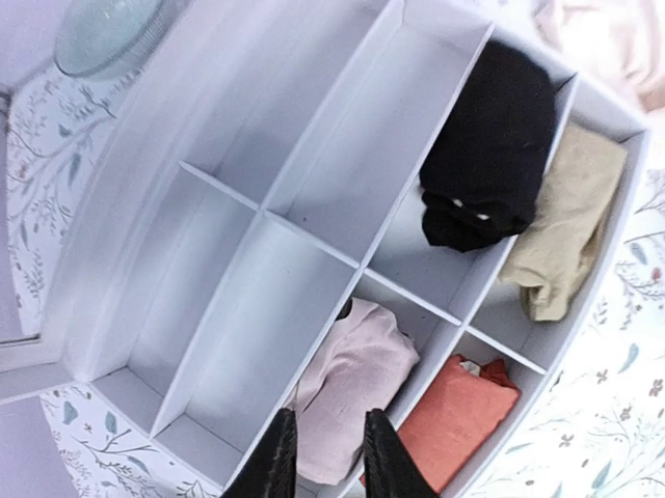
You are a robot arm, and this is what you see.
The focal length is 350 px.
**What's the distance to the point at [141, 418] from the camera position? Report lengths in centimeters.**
about 19.4 cm

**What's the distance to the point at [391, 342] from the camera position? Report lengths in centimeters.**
about 17.7 cm

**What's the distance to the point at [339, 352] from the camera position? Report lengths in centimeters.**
about 18.3 cm

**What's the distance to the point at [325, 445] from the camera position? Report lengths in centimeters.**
about 16.9 cm

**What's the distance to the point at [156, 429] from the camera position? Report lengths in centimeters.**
about 18.3 cm

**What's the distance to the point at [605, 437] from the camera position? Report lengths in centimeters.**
about 18.9 cm

